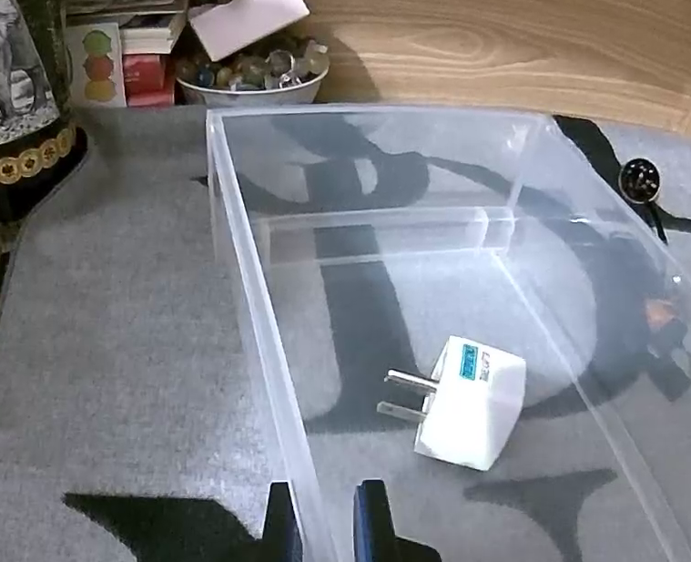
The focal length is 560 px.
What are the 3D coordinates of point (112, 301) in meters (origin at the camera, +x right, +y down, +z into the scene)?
(-0.106, 0.007, 0.241)

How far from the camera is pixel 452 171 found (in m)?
0.269

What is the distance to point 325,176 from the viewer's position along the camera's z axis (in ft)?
0.827

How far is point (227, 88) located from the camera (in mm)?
343

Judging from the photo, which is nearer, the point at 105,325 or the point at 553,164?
the point at 105,325

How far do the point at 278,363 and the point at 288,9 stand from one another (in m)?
0.291

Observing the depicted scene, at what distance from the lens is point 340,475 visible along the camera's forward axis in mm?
189

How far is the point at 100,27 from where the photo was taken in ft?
0.916

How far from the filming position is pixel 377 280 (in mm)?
268

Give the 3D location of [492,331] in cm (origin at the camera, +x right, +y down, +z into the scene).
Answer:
(6.8, 2.2, 25.2)

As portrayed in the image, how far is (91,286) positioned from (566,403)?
0.730ft

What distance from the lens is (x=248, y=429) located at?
0.200 m

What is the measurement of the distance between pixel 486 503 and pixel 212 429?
4.11 inches

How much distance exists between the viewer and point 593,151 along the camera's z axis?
41.6cm

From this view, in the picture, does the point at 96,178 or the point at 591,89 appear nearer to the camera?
the point at 96,178

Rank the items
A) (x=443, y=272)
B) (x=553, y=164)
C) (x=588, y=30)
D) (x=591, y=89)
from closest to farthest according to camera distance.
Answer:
(x=553, y=164) → (x=443, y=272) → (x=588, y=30) → (x=591, y=89)

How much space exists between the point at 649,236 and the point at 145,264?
0.737 ft

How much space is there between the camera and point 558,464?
201 mm

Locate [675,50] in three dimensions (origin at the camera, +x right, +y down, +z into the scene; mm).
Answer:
(339, -250, 473)

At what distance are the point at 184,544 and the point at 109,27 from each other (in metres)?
0.276

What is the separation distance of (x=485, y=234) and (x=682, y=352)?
0.132 meters

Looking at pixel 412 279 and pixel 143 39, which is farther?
pixel 143 39

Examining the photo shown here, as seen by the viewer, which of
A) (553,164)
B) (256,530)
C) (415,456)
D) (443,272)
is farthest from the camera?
(443,272)
